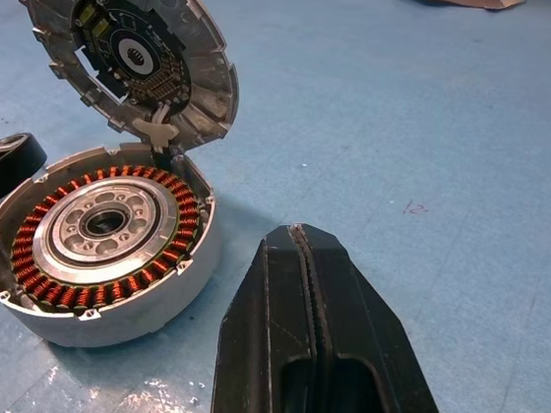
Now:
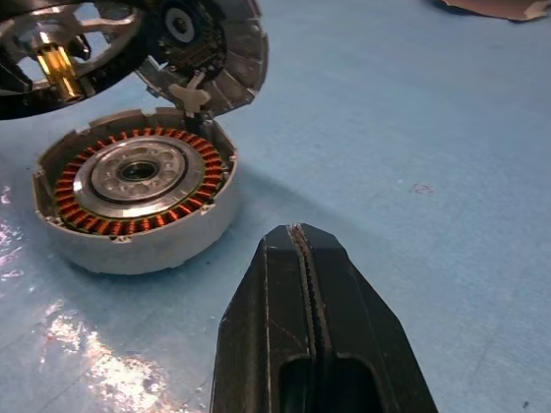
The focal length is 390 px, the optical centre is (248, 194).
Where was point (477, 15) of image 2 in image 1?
[454, 5]
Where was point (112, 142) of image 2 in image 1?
[75, 188]
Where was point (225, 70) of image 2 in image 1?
[192, 103]
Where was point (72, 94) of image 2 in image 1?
moved
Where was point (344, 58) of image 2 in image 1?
[321, 63]
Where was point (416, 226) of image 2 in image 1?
[414, 253]
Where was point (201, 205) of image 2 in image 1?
[177, 259]
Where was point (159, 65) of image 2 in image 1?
[119, 98]
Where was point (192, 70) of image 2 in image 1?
[155, 102]
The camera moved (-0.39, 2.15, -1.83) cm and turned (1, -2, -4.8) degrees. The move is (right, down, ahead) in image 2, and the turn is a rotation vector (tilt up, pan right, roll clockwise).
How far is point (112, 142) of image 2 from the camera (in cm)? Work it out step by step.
Same point in image 1: (75, 188)
Lens distortion: small
Corrected for the turn = (75, 188) rotated by (-1, 2, 4.8) degrees = (92, 181)
Parallax in y = 181 - 142 = 39 px
Pixels from centre = 181 - 194 = -13 px
Depth = (focal length * move down - pixels from centre * move ahead) / parallax = (390 * 2.15 - (-13) * (-1.83)) / 39 = (838.5 - 23.79) / 39 = 814.71 / 39 = 20.9 cm
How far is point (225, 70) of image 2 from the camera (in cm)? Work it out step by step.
Same point in image 1: (192, 103)
Lens distortion: small
Corrected for the turn = (192, 103) rotated by (-1, 2, 4.8) degrees = (213, 107)
Parallax in y = 107 - 70 = 37 px
Pixels from centre = 107 - 194 = -87 px
Depth = (focal length * move down - pixels from centre * move ahead) / parallax = (390 * 2.15 - (-87) * (-1.83)) / 37 = (838.5 - 159.21) / 37 = 679.29 / 37 = 18.4 cm
